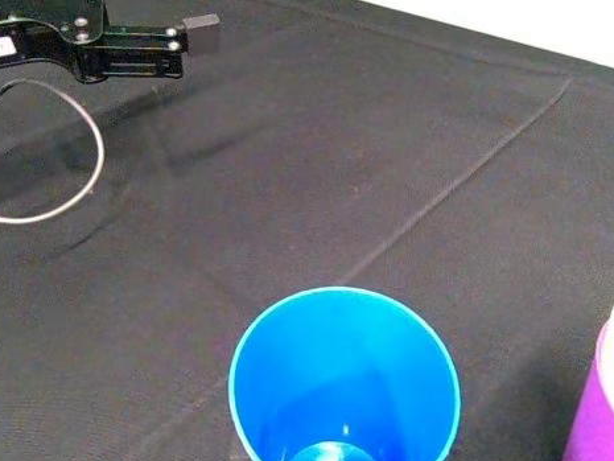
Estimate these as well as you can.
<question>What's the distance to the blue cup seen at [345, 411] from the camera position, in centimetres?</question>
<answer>18.0 cm</answer>
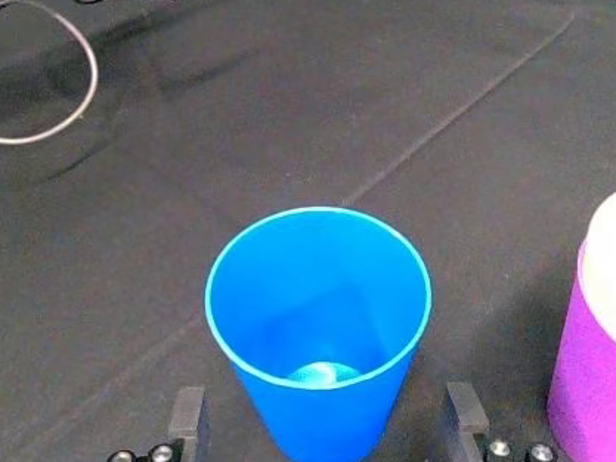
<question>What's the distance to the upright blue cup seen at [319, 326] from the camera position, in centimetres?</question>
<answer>22.4 cm</answer>
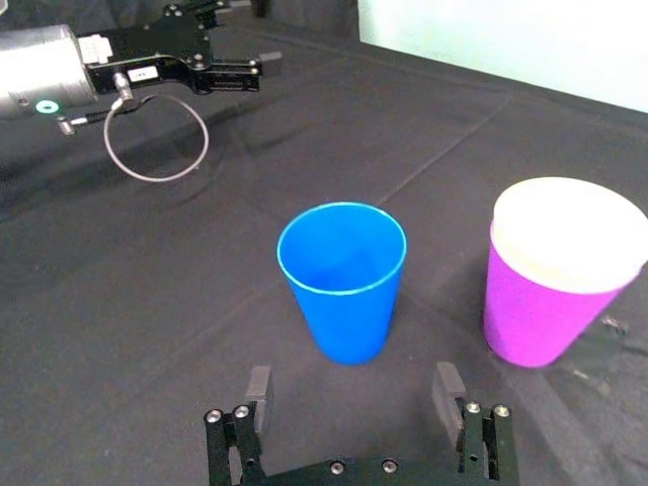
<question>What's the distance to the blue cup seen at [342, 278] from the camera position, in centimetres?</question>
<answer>25.3 cm</answer>
